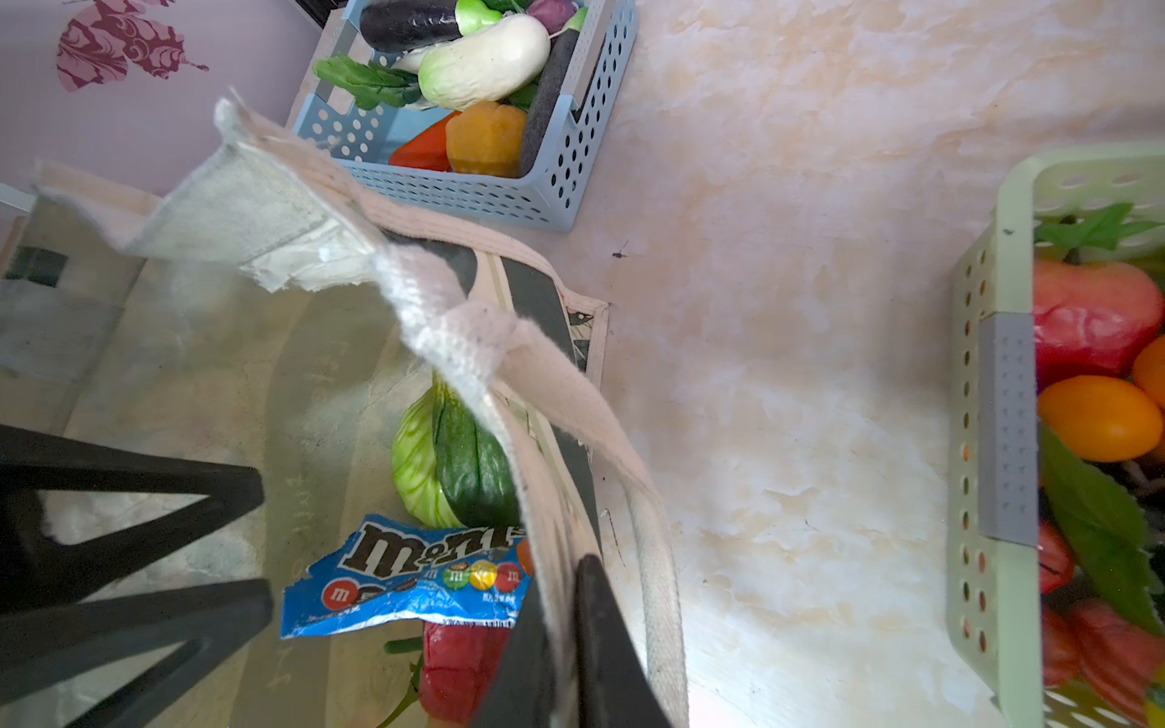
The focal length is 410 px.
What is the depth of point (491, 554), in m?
0.172
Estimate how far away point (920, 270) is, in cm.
24.1
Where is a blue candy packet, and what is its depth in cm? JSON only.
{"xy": [402, 572], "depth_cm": 17.7}
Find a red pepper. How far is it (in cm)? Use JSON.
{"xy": [422, 155], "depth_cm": 38.5}
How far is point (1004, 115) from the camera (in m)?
0.243
